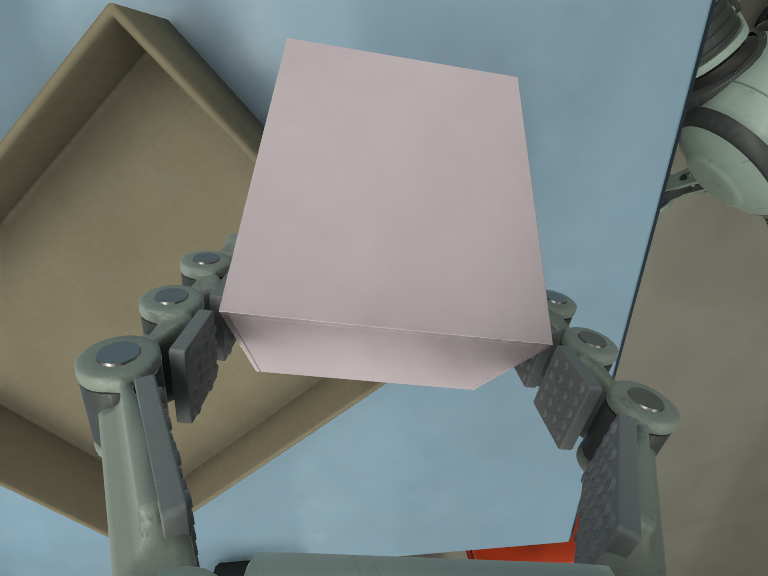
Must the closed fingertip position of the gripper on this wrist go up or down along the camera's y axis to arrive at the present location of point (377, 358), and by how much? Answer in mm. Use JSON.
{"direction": "down", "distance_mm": 23}

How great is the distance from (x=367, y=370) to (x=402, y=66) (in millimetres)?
115

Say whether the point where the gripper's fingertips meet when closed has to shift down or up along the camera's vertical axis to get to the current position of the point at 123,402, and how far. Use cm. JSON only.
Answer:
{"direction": "down", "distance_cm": 2.0}

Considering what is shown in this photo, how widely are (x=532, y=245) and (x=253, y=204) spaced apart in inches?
3.34

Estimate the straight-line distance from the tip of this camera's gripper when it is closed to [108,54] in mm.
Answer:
197

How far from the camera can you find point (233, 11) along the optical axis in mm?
236

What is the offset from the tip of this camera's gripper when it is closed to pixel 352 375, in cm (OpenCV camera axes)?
(-1.1, 3.4, 0.7)

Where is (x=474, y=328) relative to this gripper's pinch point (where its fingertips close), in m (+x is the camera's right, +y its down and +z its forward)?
(0.026, 0.011, -0.040)

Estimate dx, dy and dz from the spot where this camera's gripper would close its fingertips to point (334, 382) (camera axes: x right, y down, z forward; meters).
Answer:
(-0.041, 0.080, 0.190)

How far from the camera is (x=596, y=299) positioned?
0.342 metres

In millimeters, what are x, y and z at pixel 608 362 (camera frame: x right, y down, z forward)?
(61, 20, 110)

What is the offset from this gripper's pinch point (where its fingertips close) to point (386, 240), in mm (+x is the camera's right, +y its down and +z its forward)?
(2, -14, -32)

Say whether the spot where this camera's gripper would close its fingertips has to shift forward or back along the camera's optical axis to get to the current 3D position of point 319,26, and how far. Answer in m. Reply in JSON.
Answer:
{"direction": "forward", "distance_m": 0.092}

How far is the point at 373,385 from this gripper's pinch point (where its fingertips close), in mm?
164

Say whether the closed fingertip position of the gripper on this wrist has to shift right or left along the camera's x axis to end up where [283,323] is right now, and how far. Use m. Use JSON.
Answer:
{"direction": "left", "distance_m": 0.026}

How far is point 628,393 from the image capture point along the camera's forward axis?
0.095 metres

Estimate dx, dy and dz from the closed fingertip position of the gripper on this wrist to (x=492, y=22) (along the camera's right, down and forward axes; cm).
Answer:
(6.7, -16.2, 9.6)

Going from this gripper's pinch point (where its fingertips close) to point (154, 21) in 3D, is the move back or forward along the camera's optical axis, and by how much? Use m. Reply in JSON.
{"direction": "forward", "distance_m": 0.064}

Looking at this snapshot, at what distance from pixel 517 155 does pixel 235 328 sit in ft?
0.357

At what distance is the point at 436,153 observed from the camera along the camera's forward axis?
0.443ft
